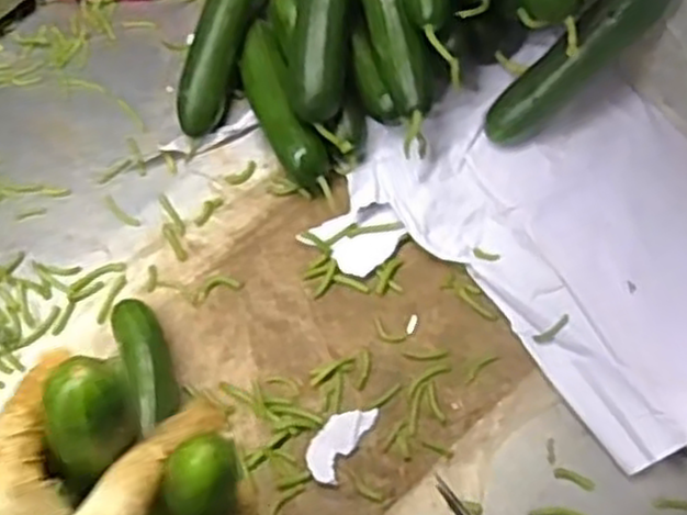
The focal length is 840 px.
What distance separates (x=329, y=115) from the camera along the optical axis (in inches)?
20.14

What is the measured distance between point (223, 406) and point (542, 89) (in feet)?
0.853

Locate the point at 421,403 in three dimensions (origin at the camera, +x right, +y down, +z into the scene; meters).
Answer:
(0.045, 0.082, 0.482)

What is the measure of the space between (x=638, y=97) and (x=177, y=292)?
31.6cm

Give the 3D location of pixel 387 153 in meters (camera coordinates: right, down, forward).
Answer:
(0.029, -0.067, 0.534)

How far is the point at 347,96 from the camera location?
52.5cm

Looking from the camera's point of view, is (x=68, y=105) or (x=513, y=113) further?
(x=68, y=105)

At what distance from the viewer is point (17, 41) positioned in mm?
586

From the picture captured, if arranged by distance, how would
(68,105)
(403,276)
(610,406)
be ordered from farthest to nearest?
(68,105) > (403,276) > (610,406)

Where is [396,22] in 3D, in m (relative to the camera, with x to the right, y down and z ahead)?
(0.032, -0.140, 0.491)

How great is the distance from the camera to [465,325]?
0.499 meters

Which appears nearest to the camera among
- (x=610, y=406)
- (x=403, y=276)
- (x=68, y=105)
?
(x=610, y=406)

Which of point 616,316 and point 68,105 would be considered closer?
point 616,316

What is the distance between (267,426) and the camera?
0.475 m

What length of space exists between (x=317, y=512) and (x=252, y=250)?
0.525 feet

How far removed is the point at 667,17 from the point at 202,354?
1.103ft

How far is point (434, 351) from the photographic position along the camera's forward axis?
1.623 feet

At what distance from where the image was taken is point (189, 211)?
1.754 feet

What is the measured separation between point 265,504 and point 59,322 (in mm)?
166

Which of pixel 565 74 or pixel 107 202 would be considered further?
pixel 107 202

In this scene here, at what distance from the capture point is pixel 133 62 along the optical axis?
57.9 centimetres

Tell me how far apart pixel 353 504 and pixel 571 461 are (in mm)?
122

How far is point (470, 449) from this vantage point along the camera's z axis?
0.474m
